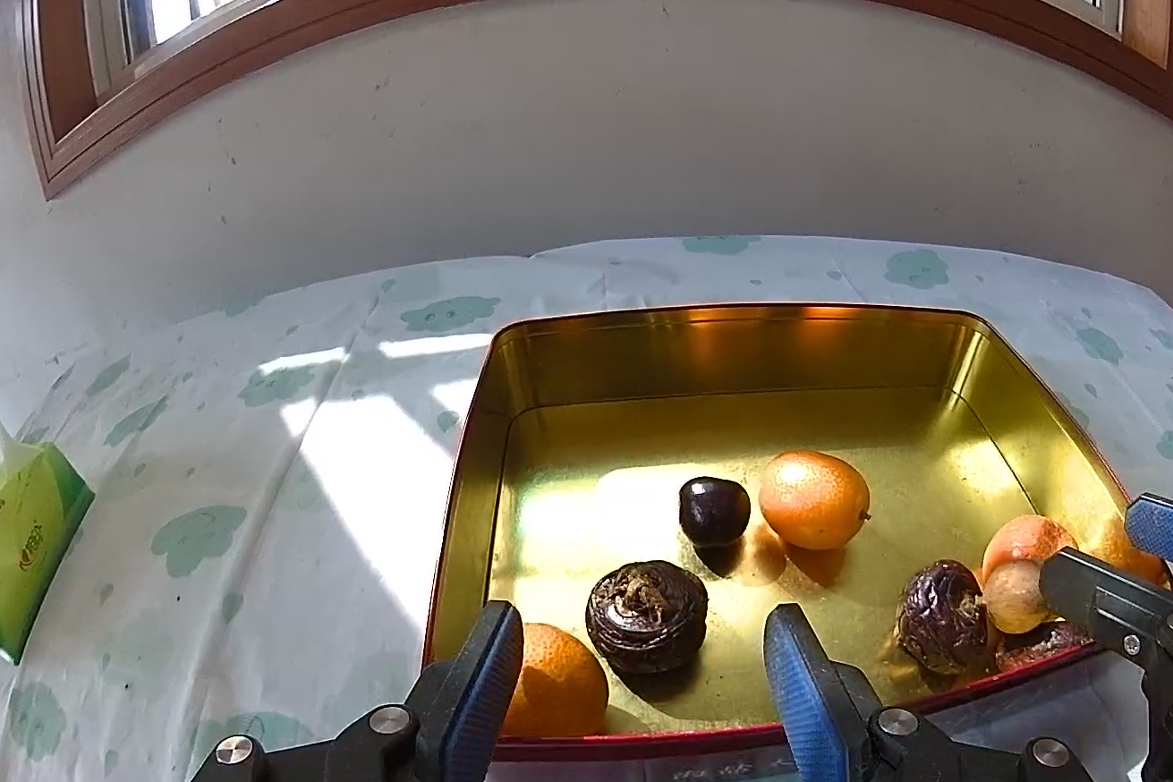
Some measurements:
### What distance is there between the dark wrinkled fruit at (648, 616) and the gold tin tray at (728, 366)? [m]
about 0.139 m

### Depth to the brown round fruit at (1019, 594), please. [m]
about 0.134 m

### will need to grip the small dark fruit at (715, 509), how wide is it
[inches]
about 1.0 in

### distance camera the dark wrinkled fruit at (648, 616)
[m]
about 0.156 m

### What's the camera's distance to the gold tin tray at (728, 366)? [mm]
about 253 mm

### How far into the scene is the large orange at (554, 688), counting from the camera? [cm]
about 12.9 cm

